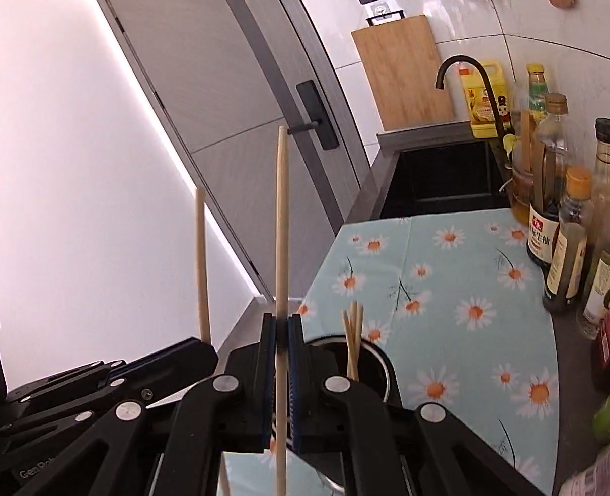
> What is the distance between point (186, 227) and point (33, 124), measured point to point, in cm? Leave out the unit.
98.7
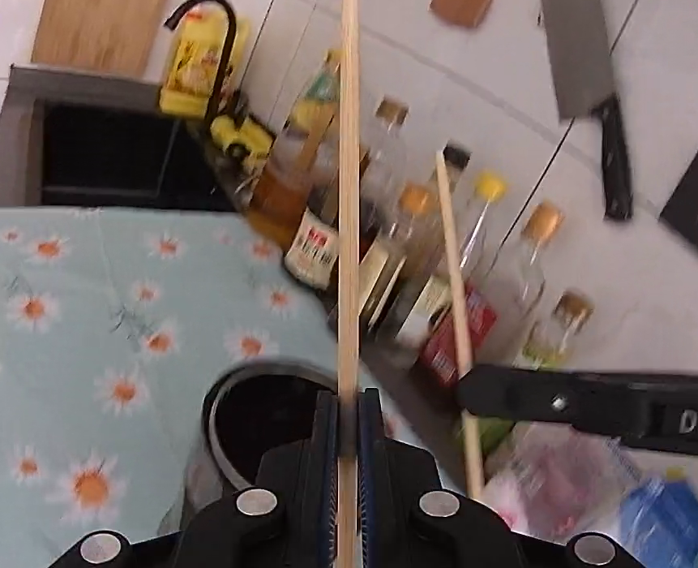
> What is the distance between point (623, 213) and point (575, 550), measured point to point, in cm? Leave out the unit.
43.6
